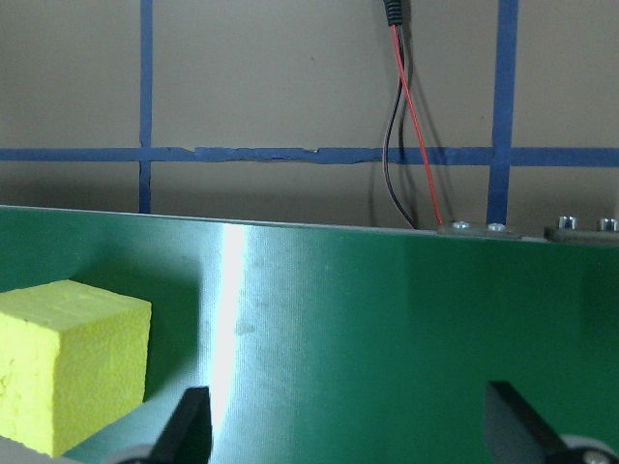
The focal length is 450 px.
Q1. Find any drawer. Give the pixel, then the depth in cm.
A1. not visible

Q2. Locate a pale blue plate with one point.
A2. no pale blue plate in this image

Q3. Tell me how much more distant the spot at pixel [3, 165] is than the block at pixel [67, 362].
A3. 17.0 centimeters

